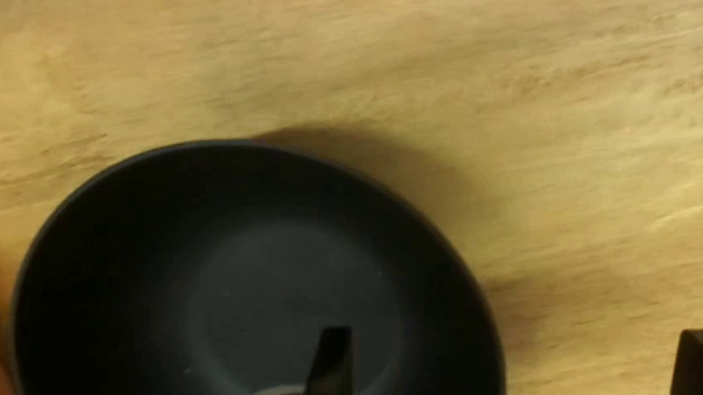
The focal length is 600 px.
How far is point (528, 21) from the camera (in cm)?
22.3
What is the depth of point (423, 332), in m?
0.255
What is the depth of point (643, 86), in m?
0.228
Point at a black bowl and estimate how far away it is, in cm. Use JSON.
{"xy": [227, 247], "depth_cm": 25.6}
